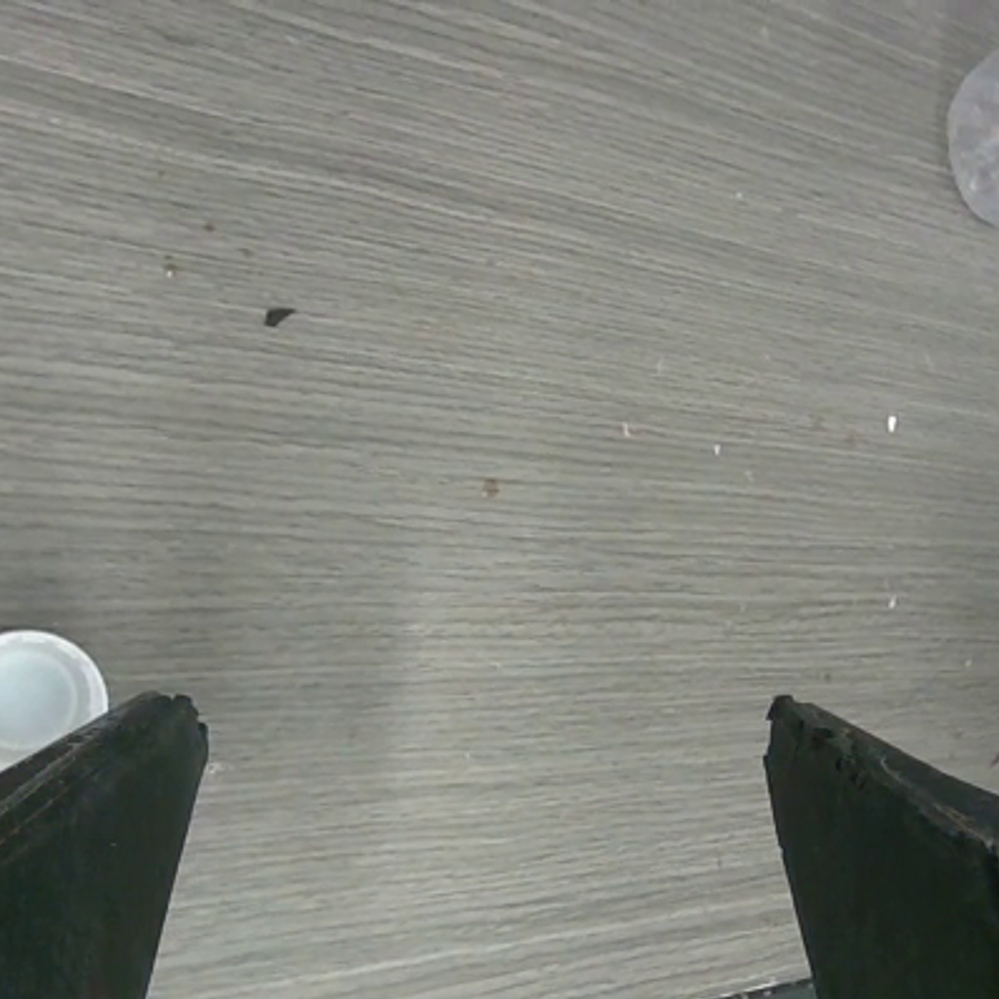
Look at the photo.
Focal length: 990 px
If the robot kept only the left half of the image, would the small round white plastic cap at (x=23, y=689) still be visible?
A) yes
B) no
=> A) yes
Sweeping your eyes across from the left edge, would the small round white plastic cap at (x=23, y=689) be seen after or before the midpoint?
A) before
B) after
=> A) before
